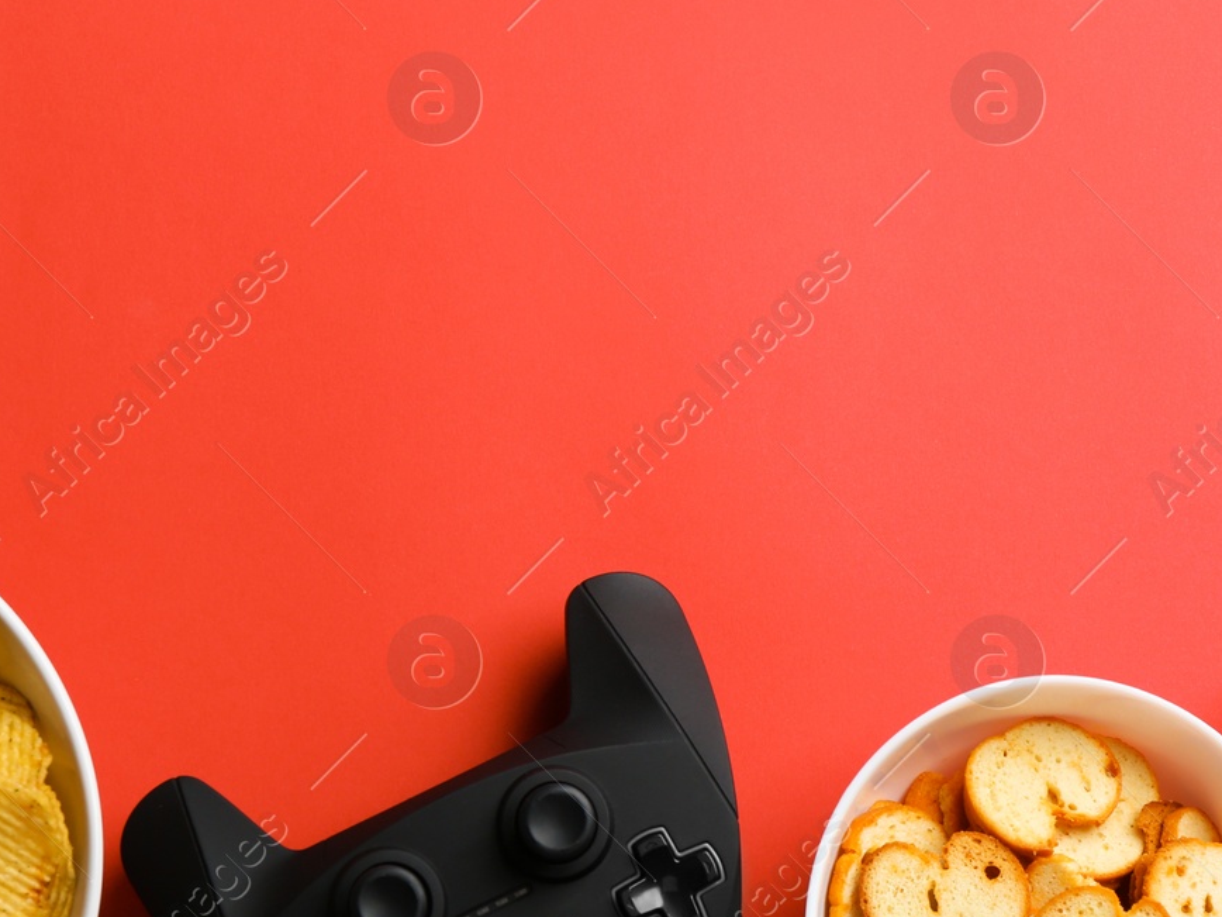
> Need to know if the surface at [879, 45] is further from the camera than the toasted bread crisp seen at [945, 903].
Yes.
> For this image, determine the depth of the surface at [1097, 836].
51.3 cm.
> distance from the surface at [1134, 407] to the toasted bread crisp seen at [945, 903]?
16.6 cm.
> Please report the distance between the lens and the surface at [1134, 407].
57.5 cm.
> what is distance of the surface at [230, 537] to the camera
55.5 cm.
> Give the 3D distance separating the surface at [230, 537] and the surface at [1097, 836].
26.0 cm.
